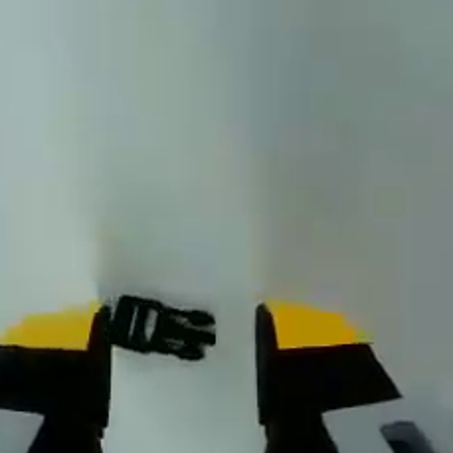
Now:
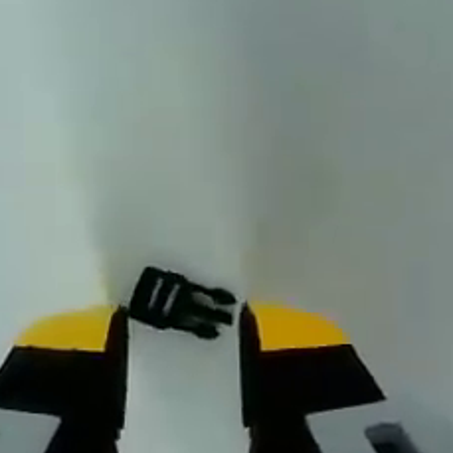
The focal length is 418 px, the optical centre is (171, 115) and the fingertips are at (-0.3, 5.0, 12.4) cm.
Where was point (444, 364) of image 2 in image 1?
out of view
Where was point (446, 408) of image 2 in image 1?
out of view
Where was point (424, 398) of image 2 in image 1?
[442, 395]
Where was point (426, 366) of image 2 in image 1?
[447, 362]
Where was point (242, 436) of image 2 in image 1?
[257, 434]
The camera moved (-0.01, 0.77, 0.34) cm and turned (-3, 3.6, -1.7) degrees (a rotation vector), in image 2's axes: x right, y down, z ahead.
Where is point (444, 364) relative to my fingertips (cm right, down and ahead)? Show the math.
Same point in image 1: out of view, so can't triangulate
Depth ≈ 13.2 cm
Right of the camera ≈ 12.1 cm
Down from the camera ≈ 11.1 cm
From the fingertips = (right, down, depth) - fingertips = (12.1, 11.1, 13.2) - (-0.3, 5.0, 12.4) = (12.4, 6.1, 0.8) cm
If I closed now, would that point be between the fingertips? no
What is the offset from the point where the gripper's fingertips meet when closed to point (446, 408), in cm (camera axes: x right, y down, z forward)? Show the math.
Same point in image 1: out of view, so can't triangulate
Depth ≈ 13.4 cm
Right of the camera ≈ 13.5 cm
Down from the camera ≈ 14.5 cm
From the fingertips = (right, down, depth) - fingertips = (13.5, 14.5, 13.4) - (-0.3, 5.0, 12.4) = (13.8, 9.5, 1.0) cm
If I closed now, would that point be between the fingertips? no
